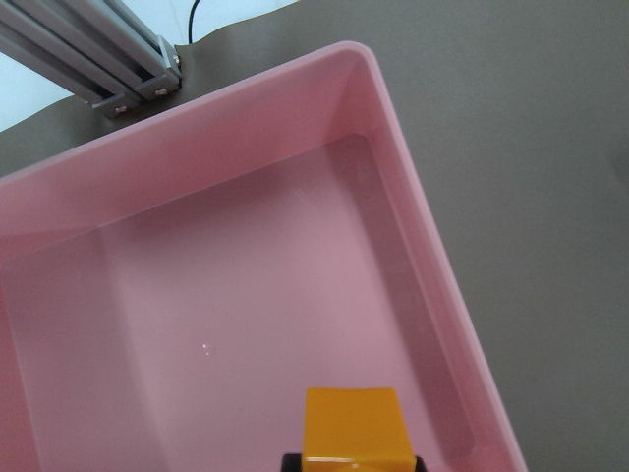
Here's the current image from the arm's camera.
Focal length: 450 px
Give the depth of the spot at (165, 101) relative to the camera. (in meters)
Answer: 0.34
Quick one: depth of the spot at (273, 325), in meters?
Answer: 0.31
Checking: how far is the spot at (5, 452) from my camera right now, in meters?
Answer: 0.31
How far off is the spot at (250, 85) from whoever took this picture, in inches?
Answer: 9
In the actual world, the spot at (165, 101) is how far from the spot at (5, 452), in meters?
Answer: 0.27
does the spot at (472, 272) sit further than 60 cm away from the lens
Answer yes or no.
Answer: No
